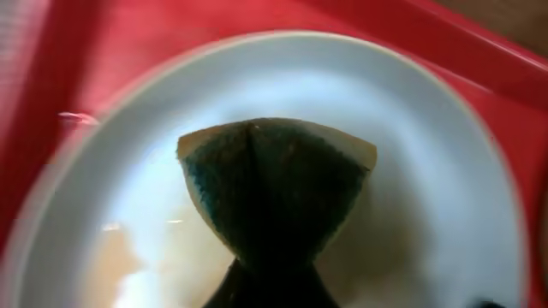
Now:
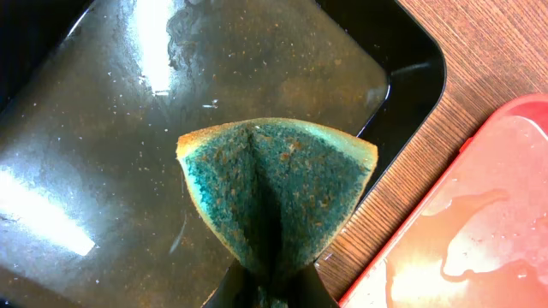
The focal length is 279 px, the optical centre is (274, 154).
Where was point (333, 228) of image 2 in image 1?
moved
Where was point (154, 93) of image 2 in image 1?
out of view
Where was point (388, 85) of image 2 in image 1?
out of view
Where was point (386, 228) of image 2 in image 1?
out of view
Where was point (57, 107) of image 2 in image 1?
out of view
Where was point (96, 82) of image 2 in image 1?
out of view
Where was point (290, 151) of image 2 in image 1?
moved
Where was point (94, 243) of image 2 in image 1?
out of view
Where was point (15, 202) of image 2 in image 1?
out of view
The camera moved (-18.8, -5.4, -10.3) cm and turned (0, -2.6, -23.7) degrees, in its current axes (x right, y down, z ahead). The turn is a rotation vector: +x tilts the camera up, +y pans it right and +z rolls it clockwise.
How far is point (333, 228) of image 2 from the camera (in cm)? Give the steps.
Match in image 1: it moved, so can't triangulate
Estimated depth ~ 6.7 cm
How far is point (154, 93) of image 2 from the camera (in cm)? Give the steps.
Match in image 1: out of view, so can't triangulate
Estimated depth ~ 16.0 cm
